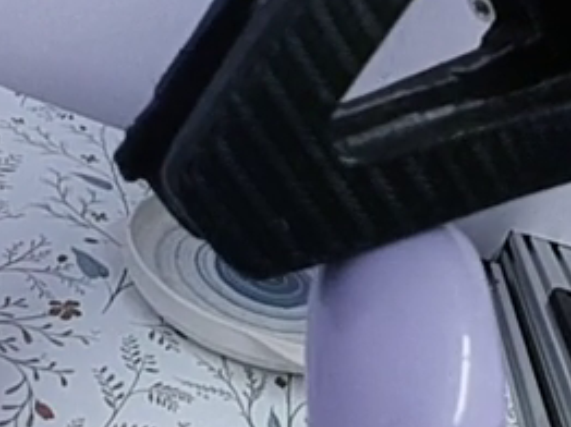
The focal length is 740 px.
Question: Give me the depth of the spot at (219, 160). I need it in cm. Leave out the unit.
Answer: 6.9

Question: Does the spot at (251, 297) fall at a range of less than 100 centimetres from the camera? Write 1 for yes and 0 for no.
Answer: 1

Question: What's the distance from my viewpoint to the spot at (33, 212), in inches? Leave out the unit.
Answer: 18.1

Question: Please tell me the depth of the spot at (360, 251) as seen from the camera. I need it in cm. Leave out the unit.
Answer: 7.7

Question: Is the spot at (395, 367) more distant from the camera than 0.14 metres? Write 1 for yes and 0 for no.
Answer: 0

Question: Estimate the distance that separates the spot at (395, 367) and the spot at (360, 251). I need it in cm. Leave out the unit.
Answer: 1.4

